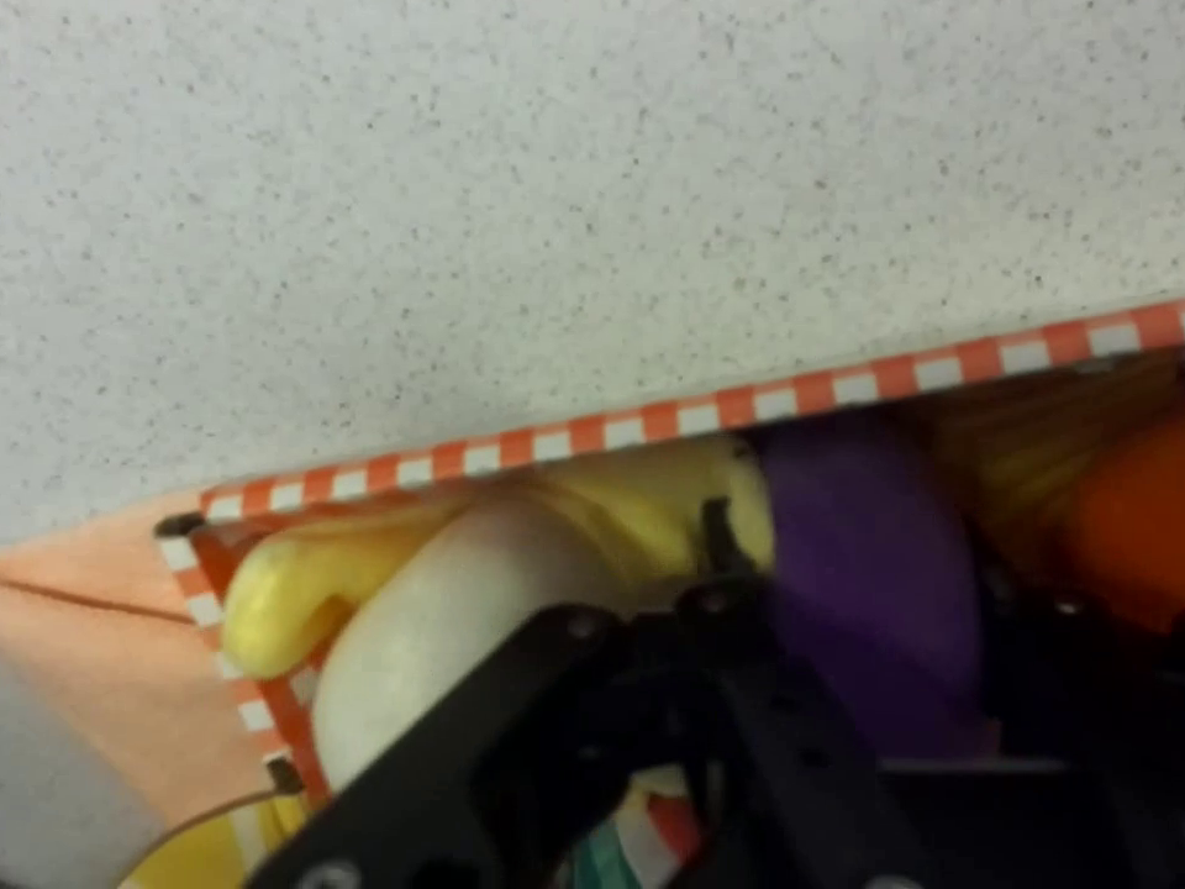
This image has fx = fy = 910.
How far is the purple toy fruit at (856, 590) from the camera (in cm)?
14.6
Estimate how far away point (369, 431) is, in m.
0.239
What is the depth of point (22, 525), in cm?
26.7
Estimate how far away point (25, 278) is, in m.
0.238
